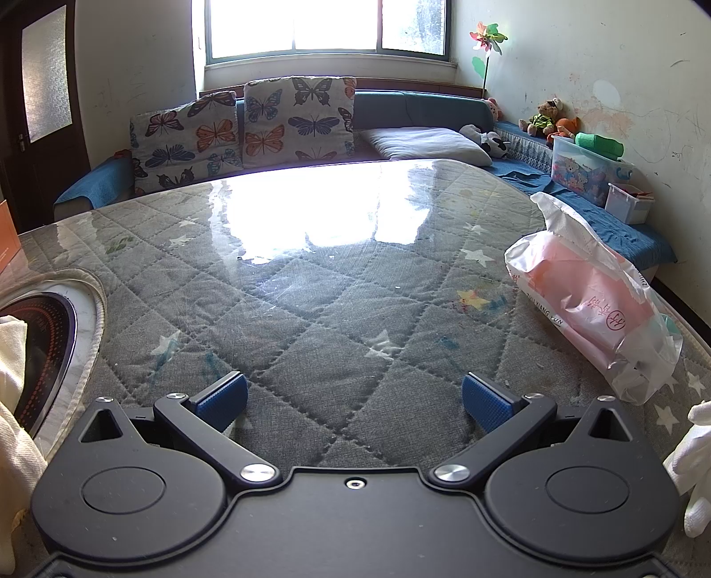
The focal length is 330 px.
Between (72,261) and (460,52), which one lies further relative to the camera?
(460,52)

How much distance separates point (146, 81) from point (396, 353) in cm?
209.8

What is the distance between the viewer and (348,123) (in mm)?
1608

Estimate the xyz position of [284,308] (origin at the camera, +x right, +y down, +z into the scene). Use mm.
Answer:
(-44, 8, 202)

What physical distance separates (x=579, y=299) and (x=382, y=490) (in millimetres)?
176

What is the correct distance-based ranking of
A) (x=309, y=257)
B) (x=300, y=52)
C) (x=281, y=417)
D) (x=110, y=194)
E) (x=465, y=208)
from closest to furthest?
1. (x=281, y=417)
2. (x=309, y=257)
3. (x=465, y=208)
4. (x=110, y=194)
5. (x=300, y=52)

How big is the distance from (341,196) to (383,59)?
2.64 metres

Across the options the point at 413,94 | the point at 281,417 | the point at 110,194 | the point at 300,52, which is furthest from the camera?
the point at 300,52

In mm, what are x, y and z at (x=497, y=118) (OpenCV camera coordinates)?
(1089, -1357, 2129)

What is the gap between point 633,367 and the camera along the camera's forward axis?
0.415ft

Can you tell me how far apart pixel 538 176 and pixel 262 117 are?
1.47 metres

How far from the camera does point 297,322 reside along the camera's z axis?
19.1 centimetres

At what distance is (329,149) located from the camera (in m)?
1.62

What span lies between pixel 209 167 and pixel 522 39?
2.18 metres

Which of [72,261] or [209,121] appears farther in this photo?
[209,121]

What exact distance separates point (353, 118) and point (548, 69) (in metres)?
1.33

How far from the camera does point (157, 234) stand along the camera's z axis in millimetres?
290

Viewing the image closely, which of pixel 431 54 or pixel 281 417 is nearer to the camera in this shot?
pixel 281 417

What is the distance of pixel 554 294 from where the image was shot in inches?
7.05

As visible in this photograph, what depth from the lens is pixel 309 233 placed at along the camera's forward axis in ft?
0.93

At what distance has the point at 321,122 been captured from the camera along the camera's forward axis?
1557 mm

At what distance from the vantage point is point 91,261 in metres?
0.26

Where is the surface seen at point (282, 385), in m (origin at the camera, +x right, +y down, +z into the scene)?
(-0.035, 0.044, 0.154)
